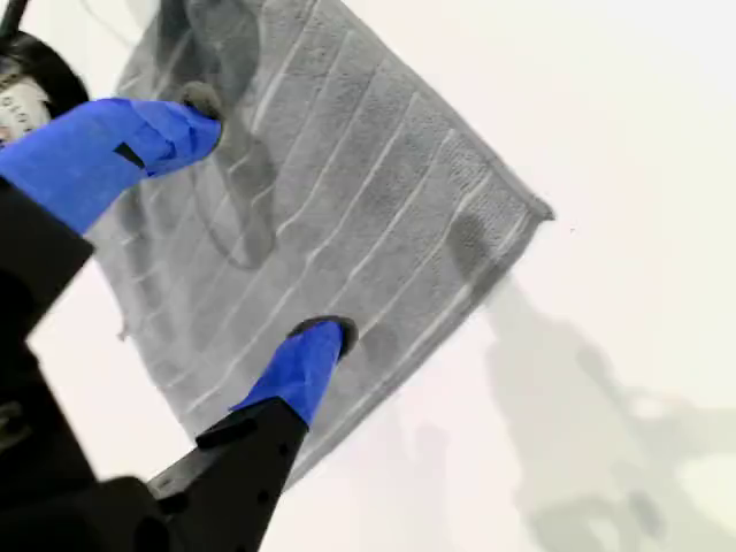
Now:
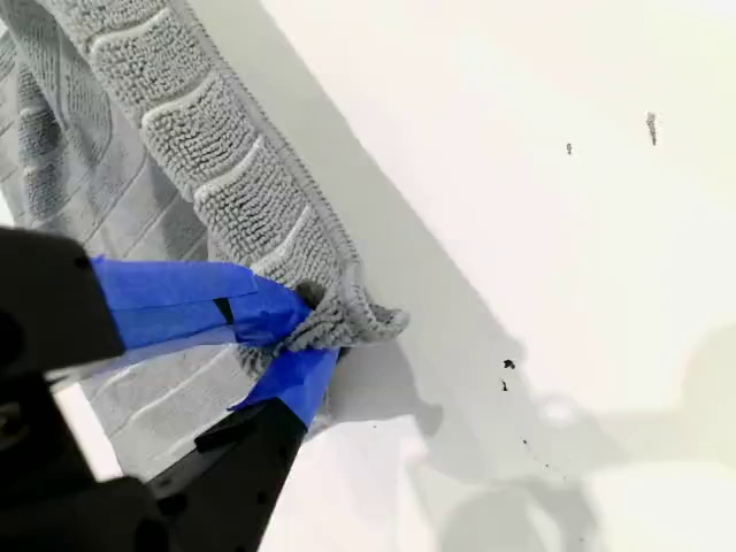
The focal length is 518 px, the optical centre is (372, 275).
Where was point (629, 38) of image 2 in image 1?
out of view
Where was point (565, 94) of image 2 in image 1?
out of view
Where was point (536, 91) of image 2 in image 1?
out of view
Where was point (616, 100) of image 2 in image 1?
out of view
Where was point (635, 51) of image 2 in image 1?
out of view
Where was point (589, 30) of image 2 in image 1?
out of view
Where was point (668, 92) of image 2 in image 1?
out of view
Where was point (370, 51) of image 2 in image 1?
out of view
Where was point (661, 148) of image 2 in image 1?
out of view
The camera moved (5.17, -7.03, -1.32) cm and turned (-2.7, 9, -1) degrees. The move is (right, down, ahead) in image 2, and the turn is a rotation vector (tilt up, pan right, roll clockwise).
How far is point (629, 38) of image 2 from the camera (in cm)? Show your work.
Match in image 1: out of view, so can't triangulate
Estimated depth ≈ 14.3 cm
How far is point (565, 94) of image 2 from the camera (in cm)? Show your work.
Match in image 1: out of view, so can't triangulate
Estimated depth ≈ 15.5 cm
